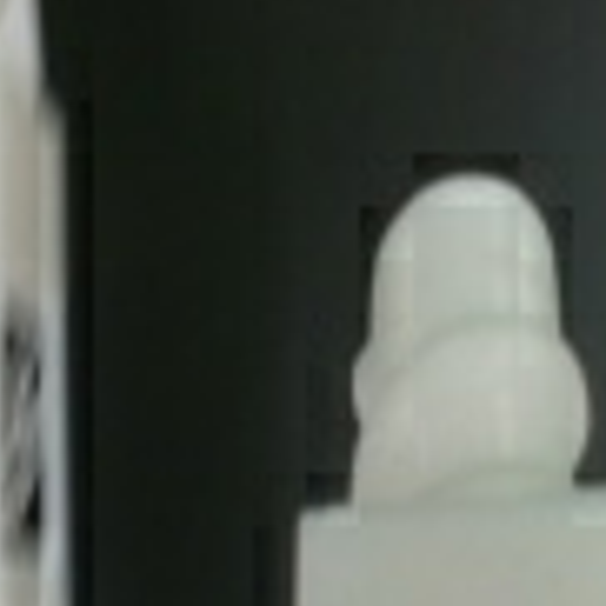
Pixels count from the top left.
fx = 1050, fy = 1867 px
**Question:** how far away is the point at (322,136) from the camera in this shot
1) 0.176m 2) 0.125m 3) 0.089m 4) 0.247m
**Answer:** 1

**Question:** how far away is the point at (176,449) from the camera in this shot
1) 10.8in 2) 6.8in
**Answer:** 2

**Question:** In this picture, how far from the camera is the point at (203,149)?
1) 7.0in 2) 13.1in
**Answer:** 1

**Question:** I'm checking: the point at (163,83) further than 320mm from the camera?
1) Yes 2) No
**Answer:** 2

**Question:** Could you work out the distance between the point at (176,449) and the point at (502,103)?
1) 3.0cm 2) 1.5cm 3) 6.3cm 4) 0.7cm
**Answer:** 3

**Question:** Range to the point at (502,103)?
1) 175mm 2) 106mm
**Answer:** 1

